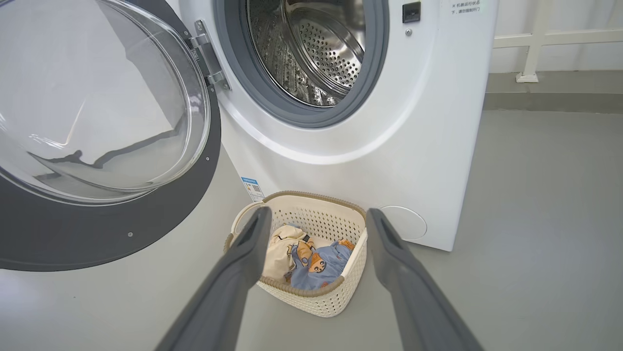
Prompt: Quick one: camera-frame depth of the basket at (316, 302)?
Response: 40.5cm.

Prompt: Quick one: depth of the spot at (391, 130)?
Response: 39.6cm.

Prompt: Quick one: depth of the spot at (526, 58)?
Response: 85.2cm.

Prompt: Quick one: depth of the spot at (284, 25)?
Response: 57.0cm.

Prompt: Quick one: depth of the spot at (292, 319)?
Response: 48.8cm.

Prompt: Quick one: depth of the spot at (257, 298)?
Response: 54.4cm.

